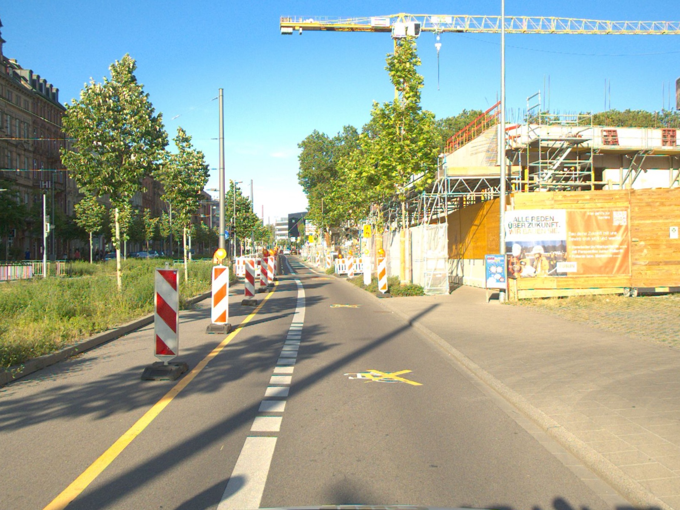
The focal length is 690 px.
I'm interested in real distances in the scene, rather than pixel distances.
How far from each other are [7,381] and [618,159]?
3498cm

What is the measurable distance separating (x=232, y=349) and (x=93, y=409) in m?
4.02

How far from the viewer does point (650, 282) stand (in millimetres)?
18354

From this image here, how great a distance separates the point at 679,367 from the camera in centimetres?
808

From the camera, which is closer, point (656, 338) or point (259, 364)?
point (259, 364)

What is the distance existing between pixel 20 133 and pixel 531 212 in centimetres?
7045

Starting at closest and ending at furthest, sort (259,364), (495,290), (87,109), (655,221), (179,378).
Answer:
(179,378), (259,364), (87,109), (655,221), (495,290)

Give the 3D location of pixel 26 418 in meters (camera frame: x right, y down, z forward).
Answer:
(-2.83, 1.41, 6.21)

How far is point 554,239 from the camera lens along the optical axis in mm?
18416

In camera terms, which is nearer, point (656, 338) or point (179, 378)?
point (179, 378)

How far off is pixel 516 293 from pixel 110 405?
1383 cm

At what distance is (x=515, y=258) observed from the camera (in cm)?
1848

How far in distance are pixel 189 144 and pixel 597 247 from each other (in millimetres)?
16662

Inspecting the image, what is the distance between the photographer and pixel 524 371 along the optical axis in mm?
8491

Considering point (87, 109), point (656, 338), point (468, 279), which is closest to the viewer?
point (656, 338)

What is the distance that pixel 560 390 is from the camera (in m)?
7.20

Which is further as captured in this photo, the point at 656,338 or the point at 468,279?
the point at 468,279

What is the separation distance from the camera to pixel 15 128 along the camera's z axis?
73623mm

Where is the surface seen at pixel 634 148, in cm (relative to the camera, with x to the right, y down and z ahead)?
(1497, -515, 3484)

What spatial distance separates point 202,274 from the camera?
91.0 feet

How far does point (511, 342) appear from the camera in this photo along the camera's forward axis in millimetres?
10837

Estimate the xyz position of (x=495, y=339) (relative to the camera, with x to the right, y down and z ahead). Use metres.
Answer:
(2.55, 1.32, 11.27)

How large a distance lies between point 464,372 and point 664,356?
8.62 ft
